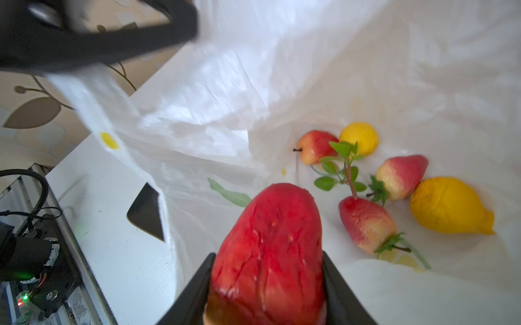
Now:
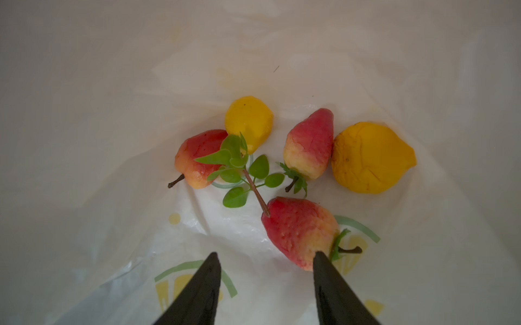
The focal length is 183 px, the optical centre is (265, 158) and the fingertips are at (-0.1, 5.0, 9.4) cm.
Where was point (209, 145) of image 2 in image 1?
[325, 140]
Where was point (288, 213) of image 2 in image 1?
[362, 204]
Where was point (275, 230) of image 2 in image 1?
[347, 211]
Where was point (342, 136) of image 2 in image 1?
[430, 180]
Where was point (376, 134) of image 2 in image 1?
[461, 189]
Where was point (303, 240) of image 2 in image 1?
[368, 221]
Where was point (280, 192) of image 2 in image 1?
[360, 195]
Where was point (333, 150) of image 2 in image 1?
[418, 187]
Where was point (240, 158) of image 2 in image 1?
[348, 157]
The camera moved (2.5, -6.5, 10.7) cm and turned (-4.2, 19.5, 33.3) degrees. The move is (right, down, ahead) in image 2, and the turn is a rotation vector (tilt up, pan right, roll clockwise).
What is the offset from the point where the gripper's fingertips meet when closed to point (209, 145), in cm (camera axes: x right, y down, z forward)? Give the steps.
In image 1: (325, 140)
Lens distortion: small
With the camera's turn undone = (325, 140) rotated by (4.2, -19.5, -33.3) degrees = (242, 116)
Disparity in x = 242 - 209 = 33 px
Pixels from centre = 242 - 265 = -23 px
Depth = (focal length * move right - pixels from centre * move ahead) / disparity = (183 * 2.5 - (-23) * 10.7) / 33 = (457.5 - (-246.1)) / 33 = 703.6 / 33 = 21.3 cm
Right of the camera = (x - centre x) * depth / focal length = (209 - 265) * 21.3 / 183 = -6.5 cm
Down from the camera = (y - centre y) * depth / focal length = (145 - 158) * 21.3 / 183 = -1.5 cm
Offset = (right, down, depth) - fingertips = (-6.5, -1.5, 21.3) - (-0.1, 5.0, 9.4) = (-6.4, -6.5, 11.9) cm
Between the fingers? no
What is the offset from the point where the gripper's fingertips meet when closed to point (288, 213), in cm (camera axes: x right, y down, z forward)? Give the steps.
In image 1: (362, 204)
Lens distortion: small
With the camera's turn undone = (362, 204) rotated by (4.2, -19.5, -33.3) degrees = (299, 149)
Disparity in y = 149 - 213 = -64 px
Pixels from centre = 149 - 158 = -9 px
Depth = (focal length * move down - pixels from centre * move ahead) / disparity = (183 * (-6.5) - (-9) * 10.7) / (-64) = (-1189.5 - (-96.3)) / (-64) = -1093.2 / (-64) = 17.1 cm
Right of the camera: about 2.1 cm
Down from the camera: about 4.8 cm
Offset = (right, down, depth) - fingertips = (2.1, 4.8, 17.1) - (-0.1, 5.0, 9.4) = (2.2, -0.2, 7.7) cm
Between the fingers? no
